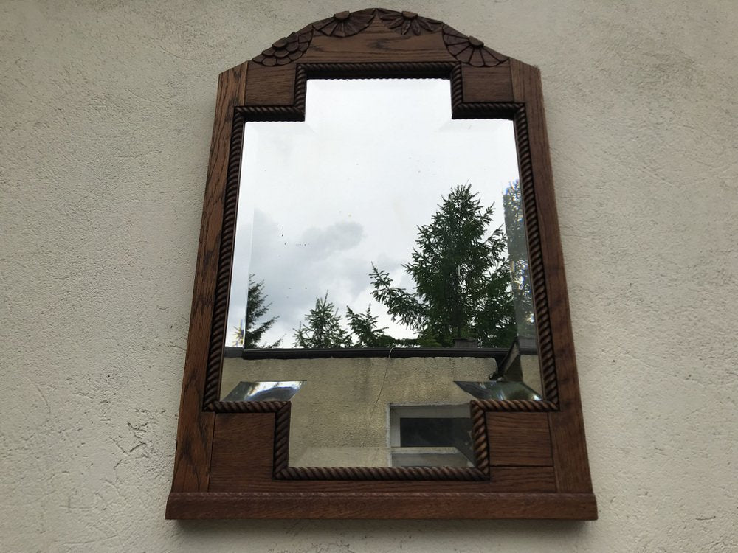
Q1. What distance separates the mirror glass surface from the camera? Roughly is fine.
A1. 1.2 meters.

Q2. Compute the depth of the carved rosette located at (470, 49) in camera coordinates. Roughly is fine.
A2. 1.3 meters.

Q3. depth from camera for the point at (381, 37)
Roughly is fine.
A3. 1.3 meters.

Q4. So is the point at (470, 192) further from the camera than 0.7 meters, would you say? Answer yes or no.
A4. Yes.

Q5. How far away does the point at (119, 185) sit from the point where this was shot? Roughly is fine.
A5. 1.3 meters.

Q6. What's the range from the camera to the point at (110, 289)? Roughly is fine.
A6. 1.2 meters.

